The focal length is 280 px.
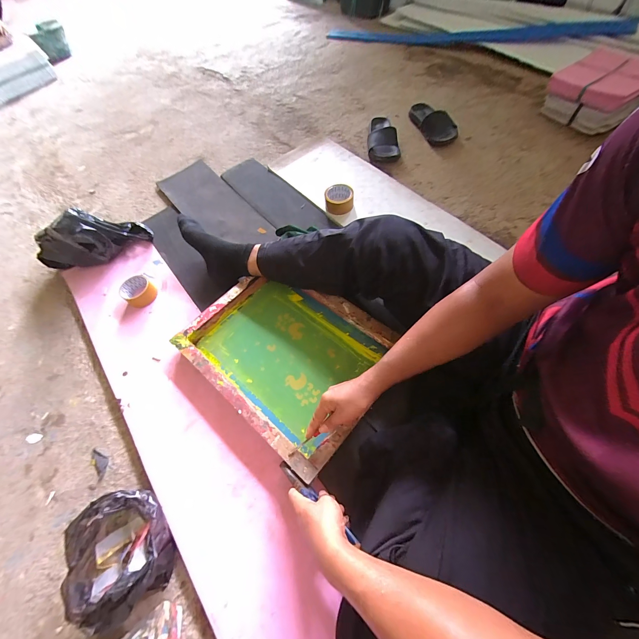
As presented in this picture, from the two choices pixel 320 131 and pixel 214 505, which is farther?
pixel 320 131

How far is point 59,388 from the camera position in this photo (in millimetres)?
683

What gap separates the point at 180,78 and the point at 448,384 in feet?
5.757

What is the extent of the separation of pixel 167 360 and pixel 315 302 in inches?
15.70

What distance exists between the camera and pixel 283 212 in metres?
0.861

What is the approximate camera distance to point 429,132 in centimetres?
102.8

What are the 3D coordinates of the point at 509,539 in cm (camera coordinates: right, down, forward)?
(28.9, 33.5, 42.1)

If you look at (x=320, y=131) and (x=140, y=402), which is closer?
(x=140, y=402)

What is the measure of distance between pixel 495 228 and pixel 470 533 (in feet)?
2.539

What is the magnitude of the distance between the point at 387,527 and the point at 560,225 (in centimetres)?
45.8

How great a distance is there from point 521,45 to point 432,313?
159.9cm

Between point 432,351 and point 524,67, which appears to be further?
point 524,67

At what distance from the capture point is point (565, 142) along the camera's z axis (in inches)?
37.77

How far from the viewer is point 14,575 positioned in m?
0.514

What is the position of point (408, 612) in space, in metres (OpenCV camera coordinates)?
(0.095, 0.311, 0.295)

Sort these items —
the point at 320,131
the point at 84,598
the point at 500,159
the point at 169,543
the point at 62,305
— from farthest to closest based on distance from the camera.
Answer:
the point at 320,131 > the point at 500,159 > the point at 62,305 > the point at 169,543 > the point at 84,598

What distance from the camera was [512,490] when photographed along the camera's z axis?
440 millimetres

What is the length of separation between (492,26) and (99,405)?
2206 millimetres

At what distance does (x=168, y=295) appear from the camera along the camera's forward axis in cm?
77.5

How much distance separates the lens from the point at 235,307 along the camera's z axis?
733mm

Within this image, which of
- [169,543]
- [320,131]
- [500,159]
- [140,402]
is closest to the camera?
[169,543]

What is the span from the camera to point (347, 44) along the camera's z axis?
57.47 inches

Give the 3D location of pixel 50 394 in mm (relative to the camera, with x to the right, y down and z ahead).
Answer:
(-655, 182, 674)
